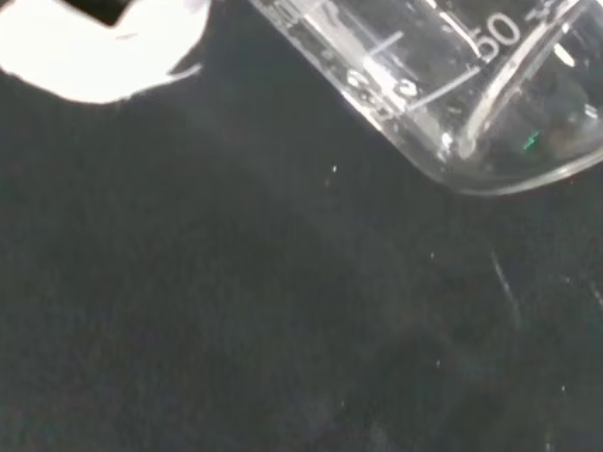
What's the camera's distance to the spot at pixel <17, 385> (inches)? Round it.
I'd say 9 inches.
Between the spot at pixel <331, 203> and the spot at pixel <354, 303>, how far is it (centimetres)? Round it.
Just about 3 centimetres.
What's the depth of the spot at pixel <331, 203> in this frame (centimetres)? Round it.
Close to 27 centimetres.
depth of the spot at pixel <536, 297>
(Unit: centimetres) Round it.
Depth: 28 centimetres.
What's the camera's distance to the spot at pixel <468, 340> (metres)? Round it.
0.27 metres, roughly.
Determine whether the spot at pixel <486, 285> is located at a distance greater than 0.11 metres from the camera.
yep
